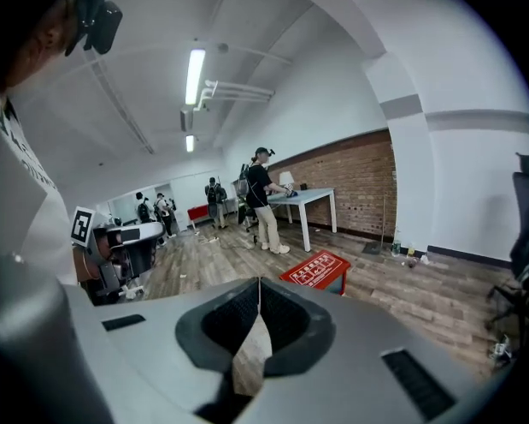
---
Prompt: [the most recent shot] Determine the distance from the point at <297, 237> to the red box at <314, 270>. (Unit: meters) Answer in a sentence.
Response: The distance is about 1.58 meters.

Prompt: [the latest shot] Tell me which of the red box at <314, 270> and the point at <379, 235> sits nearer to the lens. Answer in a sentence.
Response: That would be the red box at <314, 270>.

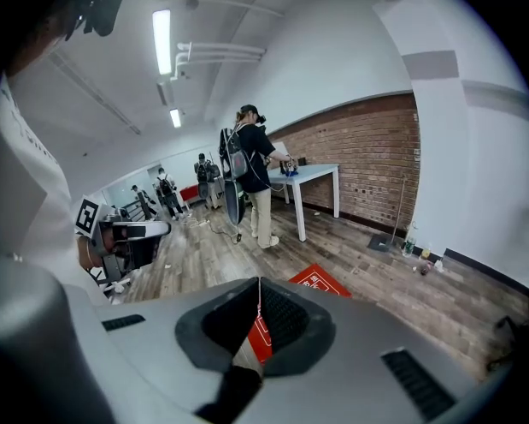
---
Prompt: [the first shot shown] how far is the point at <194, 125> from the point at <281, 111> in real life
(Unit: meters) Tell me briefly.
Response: Somewhere around 2.53 meters.

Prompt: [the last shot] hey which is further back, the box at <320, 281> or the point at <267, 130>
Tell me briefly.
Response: The point at <267, 130>, by depth.

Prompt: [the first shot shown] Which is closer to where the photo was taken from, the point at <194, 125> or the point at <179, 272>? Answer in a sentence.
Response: The point at <179, 272> is nearer.

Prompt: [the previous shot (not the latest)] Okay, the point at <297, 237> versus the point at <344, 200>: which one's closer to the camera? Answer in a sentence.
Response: That would be the point at <344, 200>.

